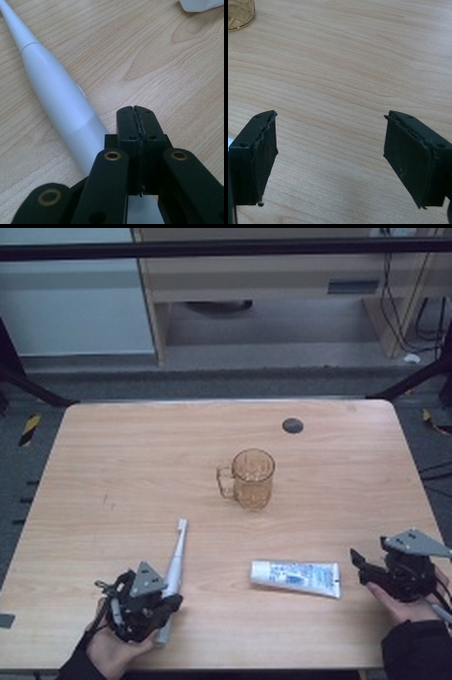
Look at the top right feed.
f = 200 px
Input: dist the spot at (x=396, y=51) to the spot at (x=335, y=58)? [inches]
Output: 2.8 inches.
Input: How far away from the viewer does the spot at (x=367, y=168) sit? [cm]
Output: 15.1 centimeters.
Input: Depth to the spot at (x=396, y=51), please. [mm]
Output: 240 millimeters.
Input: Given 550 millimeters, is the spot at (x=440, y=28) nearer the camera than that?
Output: Yep.
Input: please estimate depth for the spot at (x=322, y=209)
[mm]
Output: 130 millimeters.
